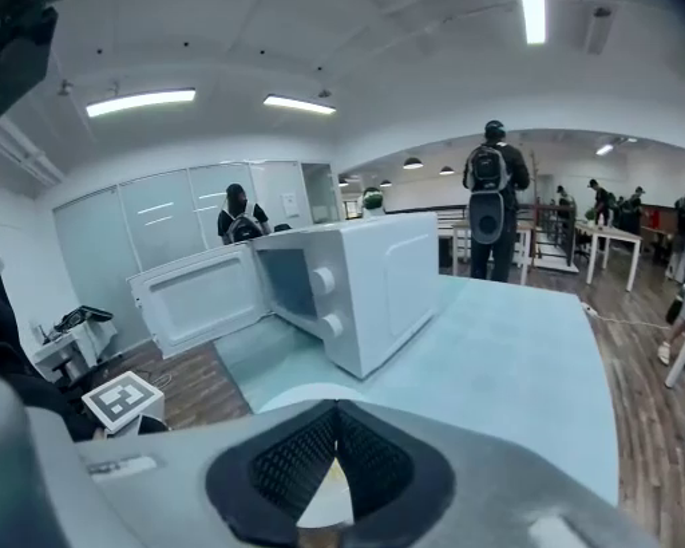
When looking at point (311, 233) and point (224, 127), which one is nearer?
point (311, 233)

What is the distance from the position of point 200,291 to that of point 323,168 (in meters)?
4.874

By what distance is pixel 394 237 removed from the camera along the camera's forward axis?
32.0cm

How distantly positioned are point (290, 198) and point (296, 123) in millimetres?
1722

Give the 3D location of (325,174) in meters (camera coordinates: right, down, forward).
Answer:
(-0.393, -2.411, 4.696)

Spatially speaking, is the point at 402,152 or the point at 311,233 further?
the point at 402,152

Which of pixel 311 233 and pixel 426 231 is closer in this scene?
pixel 311 233

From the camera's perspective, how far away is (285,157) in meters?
3.800

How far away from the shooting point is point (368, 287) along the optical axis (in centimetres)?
28.6

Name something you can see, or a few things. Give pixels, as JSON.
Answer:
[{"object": "plate", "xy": [288, 394]}]

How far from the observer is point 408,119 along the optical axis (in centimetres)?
325.5

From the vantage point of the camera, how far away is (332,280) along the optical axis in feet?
0.912

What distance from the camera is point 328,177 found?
473.3 centimetres

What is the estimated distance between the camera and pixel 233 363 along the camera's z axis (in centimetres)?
41.5

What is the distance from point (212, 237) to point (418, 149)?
4.053 m

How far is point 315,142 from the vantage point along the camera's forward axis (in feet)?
13.864

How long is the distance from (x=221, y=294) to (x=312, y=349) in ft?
1.074

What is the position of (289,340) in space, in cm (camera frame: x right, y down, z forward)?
(-13.4, 16.8, 48.1)
